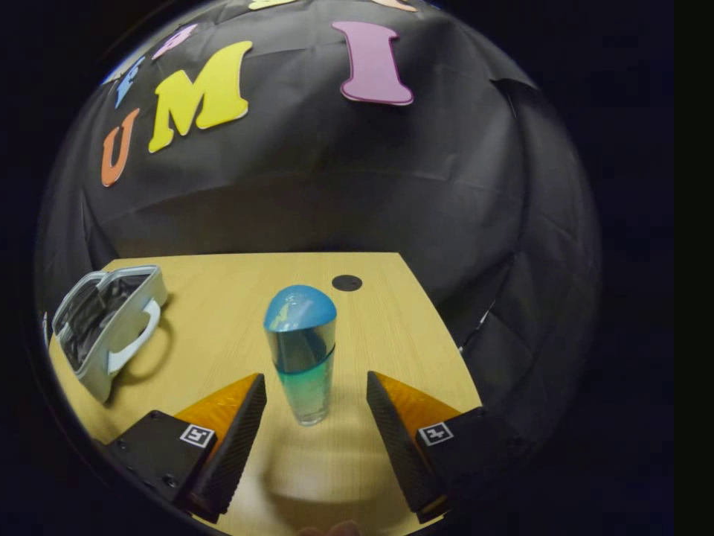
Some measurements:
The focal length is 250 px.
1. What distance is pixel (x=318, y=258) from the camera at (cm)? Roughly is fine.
Approximately 55 centimeters.
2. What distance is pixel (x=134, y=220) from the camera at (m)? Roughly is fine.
Roughly 0.52 meters from the viewpoint.
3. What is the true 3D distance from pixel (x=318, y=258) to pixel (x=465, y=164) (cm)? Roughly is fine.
Roughly 46 centimeters in a straight line.
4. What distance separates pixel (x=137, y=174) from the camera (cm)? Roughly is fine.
It's about 45 centimeters away.
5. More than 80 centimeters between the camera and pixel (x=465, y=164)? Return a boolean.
false
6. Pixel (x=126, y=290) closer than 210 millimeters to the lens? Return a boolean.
false
